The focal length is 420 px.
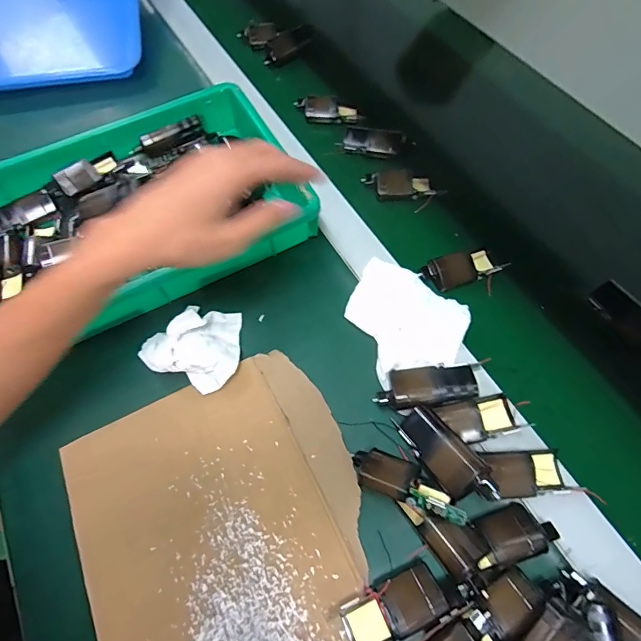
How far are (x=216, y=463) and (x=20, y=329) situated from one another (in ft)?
0.615

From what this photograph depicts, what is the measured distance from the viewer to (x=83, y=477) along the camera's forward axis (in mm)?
374

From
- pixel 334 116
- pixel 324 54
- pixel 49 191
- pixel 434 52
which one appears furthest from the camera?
pixel 434 52

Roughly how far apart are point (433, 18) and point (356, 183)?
2.693ft

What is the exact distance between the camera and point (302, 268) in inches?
18.59

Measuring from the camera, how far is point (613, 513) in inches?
16.17

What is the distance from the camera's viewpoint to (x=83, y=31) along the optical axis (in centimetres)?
76.4

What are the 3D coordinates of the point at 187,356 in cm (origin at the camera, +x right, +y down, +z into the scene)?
(-12.5, 3.4, 39.4)

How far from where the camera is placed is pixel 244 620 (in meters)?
0.321

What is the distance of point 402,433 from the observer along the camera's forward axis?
1.227 feet

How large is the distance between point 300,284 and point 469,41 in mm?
1113

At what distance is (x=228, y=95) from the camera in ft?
1.734

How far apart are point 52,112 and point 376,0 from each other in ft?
4.859

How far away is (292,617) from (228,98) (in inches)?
21.93

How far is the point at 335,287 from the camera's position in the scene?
45.5cm

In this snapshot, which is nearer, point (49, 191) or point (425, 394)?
point (425, 394)

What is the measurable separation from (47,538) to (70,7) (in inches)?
33.91

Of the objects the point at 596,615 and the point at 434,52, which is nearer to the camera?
the point at 596,615

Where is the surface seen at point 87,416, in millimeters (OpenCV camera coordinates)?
(-224, 92, 402)

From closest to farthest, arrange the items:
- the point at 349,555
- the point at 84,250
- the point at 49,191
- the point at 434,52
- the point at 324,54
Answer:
the point at 84,250 < the point at 349,555 < the point at 49,191 < the point at 324,54 < the point at 434,52

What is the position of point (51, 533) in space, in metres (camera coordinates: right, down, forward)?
(-0.229, 0.181, 0.355)

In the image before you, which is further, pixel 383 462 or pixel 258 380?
pixel 258 380

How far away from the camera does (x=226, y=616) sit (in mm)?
322
